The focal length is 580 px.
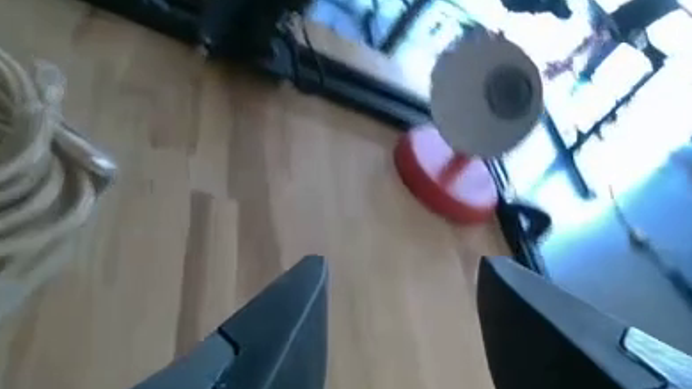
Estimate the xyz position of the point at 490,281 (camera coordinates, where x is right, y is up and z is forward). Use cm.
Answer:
(2.4, -1.5, 9.7)

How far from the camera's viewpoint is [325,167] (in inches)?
24.87

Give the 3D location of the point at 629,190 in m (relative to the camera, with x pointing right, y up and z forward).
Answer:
(1.734, 0.023, 3.469)

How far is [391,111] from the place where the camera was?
76.4 centimetres

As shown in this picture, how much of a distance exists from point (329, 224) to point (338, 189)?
0.192ft

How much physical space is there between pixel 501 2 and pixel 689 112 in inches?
79.87

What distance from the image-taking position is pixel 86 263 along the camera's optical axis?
410mm

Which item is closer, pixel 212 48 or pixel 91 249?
pixel 91 249

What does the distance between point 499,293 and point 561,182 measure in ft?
10.777

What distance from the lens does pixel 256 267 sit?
49.1 cm

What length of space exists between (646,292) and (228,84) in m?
2.747

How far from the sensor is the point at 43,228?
310mm

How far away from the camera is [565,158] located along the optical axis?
3.413 m

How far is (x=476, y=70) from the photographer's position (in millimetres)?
598

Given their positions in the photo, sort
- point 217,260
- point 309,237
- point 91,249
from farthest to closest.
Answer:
point 309,237
point 217,260
point 91,249

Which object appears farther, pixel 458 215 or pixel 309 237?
pixel 458 215

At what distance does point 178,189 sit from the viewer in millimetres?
502

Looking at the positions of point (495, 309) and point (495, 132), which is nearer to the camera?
point (495, 309)

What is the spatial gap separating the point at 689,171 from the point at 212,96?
455.3cm

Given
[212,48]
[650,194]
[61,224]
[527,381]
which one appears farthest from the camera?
[650,194]

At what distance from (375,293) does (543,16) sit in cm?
342.2

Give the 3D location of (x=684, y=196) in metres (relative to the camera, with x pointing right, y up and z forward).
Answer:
(2.328, -0.012, 3.886)

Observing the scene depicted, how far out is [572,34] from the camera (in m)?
3.594
